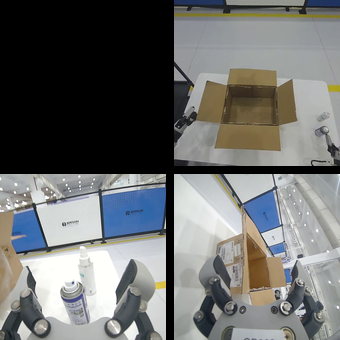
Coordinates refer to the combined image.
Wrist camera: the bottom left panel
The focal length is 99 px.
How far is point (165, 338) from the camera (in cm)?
60.3
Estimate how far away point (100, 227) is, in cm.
236.9
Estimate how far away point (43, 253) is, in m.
2.478
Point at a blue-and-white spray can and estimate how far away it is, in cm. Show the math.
Location: (75, 303)
Edge pixels: (63, 304), (86, 299)
Apparent size = sqrt((86 - 63)^2 + (304 - 299)^2) = 24 px
True size ≈ 4.1 cm
Distance = focal length * true size / apparent size = 99 * 4.1 / 24 = 16.9 cm
